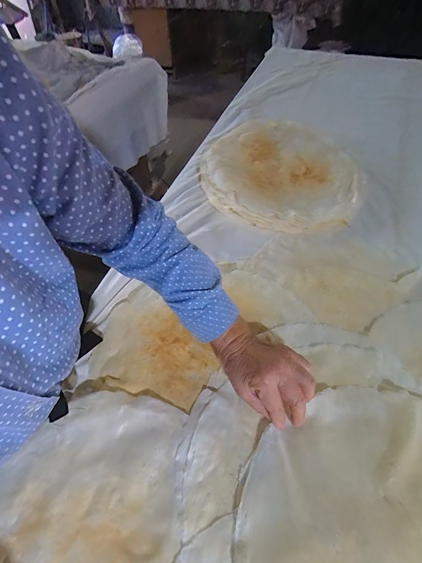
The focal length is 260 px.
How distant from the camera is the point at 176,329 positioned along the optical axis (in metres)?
0.426

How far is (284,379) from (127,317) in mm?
272

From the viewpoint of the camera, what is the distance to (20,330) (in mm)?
195

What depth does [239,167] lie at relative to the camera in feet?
2.058

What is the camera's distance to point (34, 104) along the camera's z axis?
0.529ft

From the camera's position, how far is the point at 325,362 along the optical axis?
38.0 centimetres

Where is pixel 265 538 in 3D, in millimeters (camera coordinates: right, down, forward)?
(57, 268, 270)

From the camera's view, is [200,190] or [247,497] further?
[200,190]

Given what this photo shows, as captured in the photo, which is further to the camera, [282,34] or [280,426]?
[282,34]

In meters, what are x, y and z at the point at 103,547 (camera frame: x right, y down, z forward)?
(-0.118, 0.292, 0.285)

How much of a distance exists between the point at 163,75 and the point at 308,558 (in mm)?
1563

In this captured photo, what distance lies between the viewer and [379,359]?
1.274 ft

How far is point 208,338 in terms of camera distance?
35.5cm

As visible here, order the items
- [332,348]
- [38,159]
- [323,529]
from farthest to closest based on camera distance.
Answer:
[332,348]
[323,529]
[38,159]

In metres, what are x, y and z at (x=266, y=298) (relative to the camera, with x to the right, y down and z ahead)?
(0.098, 0.031, 0.461)

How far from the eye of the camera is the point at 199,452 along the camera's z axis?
1.053ft

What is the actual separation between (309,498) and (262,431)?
0.079 m

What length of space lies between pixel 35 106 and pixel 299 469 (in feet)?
1.357

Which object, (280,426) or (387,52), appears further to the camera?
(387,52)

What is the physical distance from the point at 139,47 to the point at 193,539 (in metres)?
2.585

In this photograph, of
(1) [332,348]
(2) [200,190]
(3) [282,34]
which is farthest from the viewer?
(3) [282,34]

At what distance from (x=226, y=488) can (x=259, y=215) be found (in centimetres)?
45.9

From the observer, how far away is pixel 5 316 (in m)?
0.180
